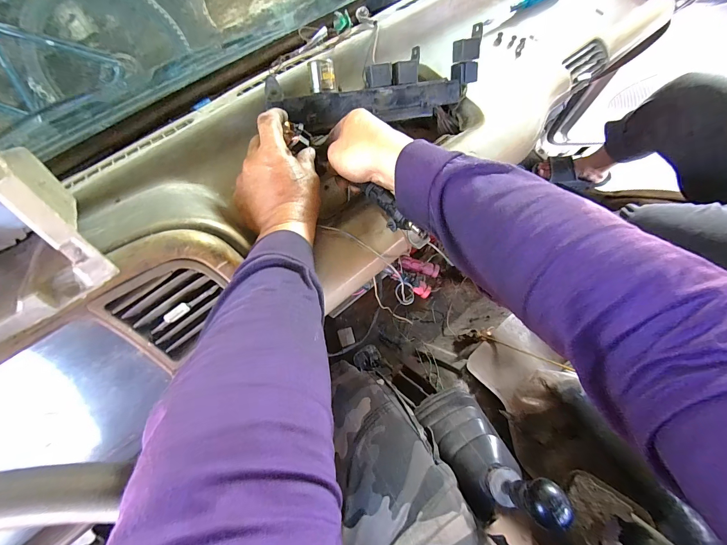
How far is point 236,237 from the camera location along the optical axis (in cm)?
32.2

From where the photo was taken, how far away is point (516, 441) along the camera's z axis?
0.604 meters

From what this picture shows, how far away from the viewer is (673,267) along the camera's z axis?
0.627 feet

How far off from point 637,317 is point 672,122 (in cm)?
82.1

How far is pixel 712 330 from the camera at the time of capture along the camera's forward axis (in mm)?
171

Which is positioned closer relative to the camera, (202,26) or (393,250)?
(393,250)

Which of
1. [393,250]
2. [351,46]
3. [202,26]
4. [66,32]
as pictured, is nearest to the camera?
[393,250]

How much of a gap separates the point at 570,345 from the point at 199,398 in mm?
235

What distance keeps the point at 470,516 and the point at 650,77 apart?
1.361 metres

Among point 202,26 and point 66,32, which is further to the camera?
point 202,26

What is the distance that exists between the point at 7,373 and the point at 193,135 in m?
0.425

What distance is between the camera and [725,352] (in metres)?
0.164

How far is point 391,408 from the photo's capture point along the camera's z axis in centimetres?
51.3

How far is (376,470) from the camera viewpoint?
0.450 metres

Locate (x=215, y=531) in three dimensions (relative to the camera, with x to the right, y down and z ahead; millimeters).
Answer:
(-59, 104, 129)

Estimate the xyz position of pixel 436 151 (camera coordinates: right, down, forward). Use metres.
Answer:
(0.067, -0.110, 0.292)

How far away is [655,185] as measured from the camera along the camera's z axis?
0.914 m

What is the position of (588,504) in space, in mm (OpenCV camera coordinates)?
(343, 354, 492)

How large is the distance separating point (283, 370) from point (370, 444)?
34.1 cm

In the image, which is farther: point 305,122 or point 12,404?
point 12,404

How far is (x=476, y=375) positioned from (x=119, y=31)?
185.5 centimetres

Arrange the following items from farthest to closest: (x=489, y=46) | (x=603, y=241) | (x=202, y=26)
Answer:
1. (x=202, y=26)
2. (x=489, y=46)
3. (x=603, y=241)

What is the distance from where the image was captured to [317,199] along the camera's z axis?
360 mm
